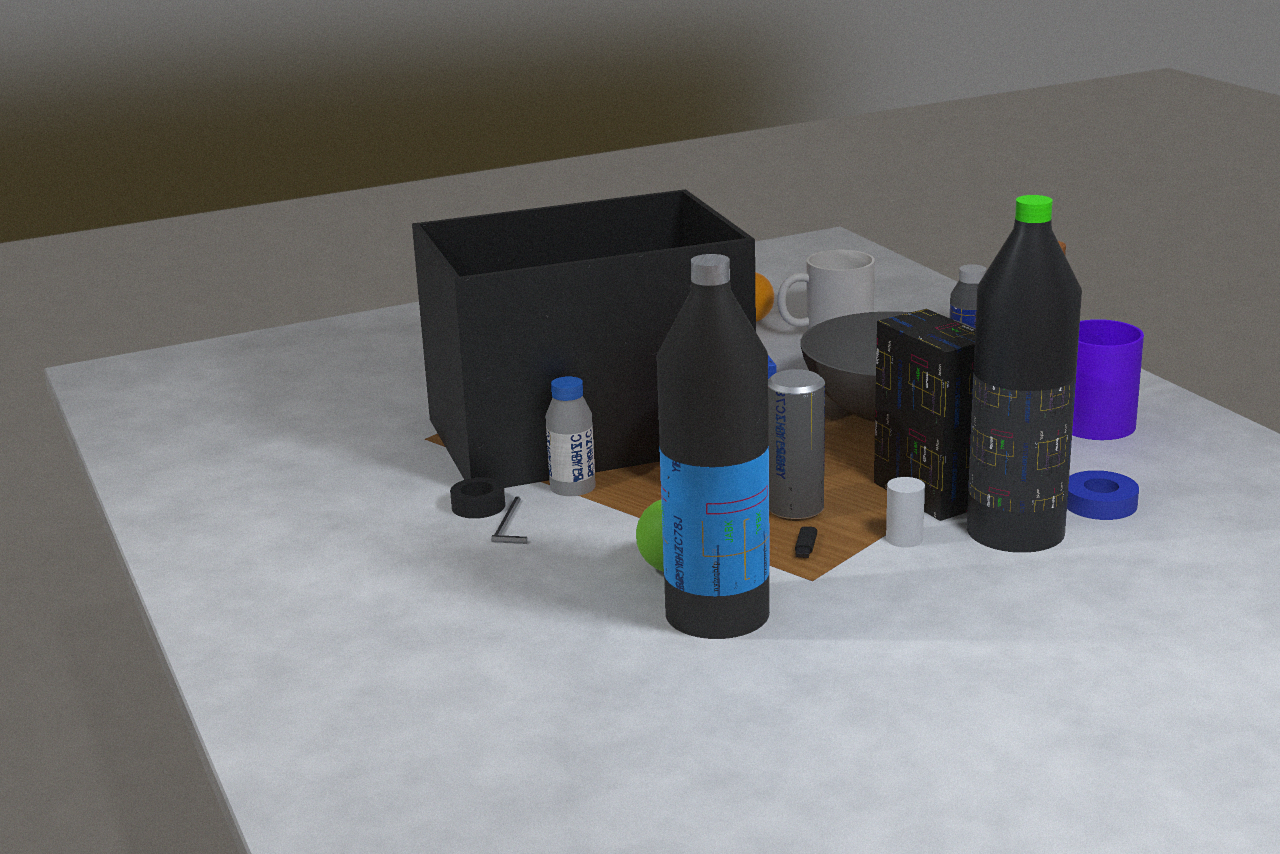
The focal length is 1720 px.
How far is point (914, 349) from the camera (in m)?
1.564
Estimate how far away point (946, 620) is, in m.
1.424
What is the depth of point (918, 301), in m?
2.155
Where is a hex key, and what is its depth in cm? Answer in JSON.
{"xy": [503, 524], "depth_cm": 160.5}
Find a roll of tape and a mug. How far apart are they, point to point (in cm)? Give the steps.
Roll of tape: at (477, 497), depth ≈ 163.1 cm
Mug: at (1107, 379), depth ≈ 172.0 cm
Difference in the image plane ≈ 63.2 cm
Depth difference = 172.0 - 163.1 = 8.9 cm
Distance = √(difference in the image plane² + depth difference²) = √(63.2² + 8.9²) = 63.8 cm
